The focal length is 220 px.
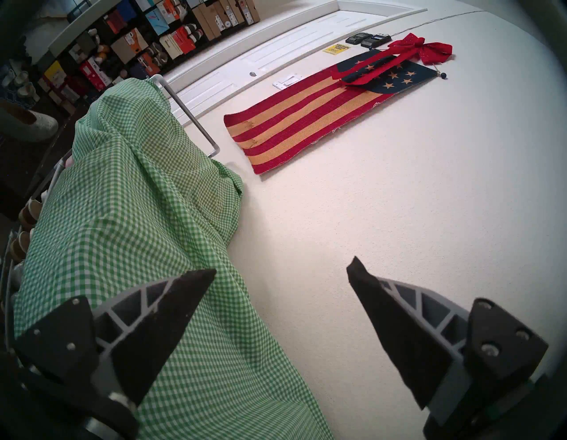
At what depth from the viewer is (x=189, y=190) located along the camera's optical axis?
398 mm

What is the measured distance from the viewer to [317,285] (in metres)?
0.408

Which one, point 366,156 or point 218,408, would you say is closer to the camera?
point 218,408

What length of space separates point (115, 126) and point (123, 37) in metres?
1.826

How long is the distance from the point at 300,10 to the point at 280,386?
2326 millimetres

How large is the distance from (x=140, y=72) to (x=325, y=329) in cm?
219.5

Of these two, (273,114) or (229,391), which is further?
(273,114)

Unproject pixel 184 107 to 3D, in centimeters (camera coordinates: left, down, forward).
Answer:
(25.0, -28.0, 53.0)

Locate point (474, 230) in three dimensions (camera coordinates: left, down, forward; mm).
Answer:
(-370, 31, 357)

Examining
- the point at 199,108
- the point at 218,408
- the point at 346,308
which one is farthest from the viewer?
the point at 199,108

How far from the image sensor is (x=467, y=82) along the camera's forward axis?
1.834 feet

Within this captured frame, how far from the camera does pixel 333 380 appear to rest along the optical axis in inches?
12.44

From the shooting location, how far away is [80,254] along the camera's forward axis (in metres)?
0.137

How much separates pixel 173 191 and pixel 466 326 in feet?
1.036

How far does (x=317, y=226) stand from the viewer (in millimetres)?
475

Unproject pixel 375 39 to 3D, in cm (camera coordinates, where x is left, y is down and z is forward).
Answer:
(-42.7, -79.0, 84.2)

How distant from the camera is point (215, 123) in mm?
859

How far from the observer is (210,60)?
1472 mm

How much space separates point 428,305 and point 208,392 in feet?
0.677

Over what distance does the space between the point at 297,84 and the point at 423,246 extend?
0.721 m

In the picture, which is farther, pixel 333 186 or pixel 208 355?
pixel 333 186

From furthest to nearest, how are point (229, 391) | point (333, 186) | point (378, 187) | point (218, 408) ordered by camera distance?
point (333, 186) → point (378, 187) → point (229, 391) → point (218, 408)

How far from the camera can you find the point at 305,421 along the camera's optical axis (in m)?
0.225
